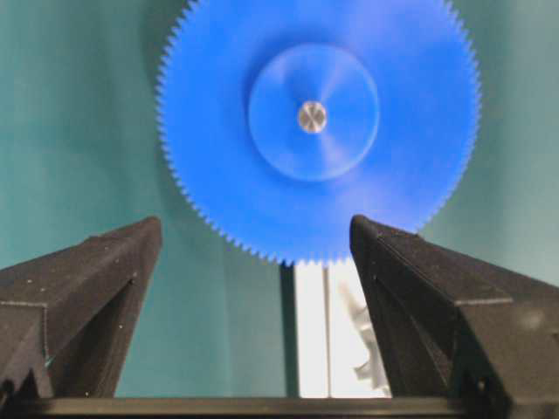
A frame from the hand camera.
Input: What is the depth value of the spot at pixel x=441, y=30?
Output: 10.0in.
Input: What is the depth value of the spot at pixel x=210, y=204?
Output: 11.1in.
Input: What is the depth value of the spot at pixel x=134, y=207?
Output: 13.0in.
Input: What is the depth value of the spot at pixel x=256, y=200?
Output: 11.0in.
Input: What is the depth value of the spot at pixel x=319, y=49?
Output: 10.1in.
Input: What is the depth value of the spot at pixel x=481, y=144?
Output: 12.1in.
